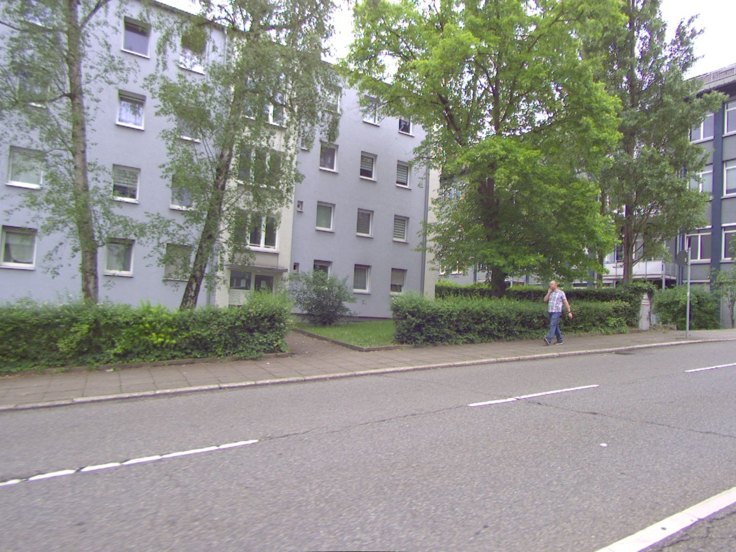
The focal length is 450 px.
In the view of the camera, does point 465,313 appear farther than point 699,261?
No

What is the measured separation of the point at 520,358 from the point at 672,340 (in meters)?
7.39

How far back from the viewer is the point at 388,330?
13766mm

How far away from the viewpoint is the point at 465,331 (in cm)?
1351

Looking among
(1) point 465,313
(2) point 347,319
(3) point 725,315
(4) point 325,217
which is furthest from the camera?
(3) point 725,315

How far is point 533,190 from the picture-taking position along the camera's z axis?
13.6 metres

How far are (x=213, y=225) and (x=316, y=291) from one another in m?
7.62

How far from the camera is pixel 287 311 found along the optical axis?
11.1 metres

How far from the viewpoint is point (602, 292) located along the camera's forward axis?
63.6ft

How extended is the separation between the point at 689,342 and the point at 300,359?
1262 centimetres

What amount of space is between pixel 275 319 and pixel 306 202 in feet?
37.5

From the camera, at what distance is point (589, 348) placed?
1293 cm

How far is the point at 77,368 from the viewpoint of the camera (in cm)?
832

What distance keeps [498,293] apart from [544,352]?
18.8 feet

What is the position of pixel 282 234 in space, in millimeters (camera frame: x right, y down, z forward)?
(-3856, -1775, 20201)

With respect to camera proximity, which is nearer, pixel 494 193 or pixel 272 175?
pixel 272 175

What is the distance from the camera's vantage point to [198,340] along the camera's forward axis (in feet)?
31.5

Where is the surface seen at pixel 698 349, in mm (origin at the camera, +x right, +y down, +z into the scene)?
(9012, 1920, 12530)

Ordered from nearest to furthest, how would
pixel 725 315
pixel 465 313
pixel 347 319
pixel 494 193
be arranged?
pixel 465 313, pixel 494 193, pixel 347 319, pixel 725 315

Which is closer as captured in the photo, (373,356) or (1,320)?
(1,320)

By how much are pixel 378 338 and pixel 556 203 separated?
25.5 feet

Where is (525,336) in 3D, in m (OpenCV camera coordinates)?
(5.09, 1.88, 14.78)

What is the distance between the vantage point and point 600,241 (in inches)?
604
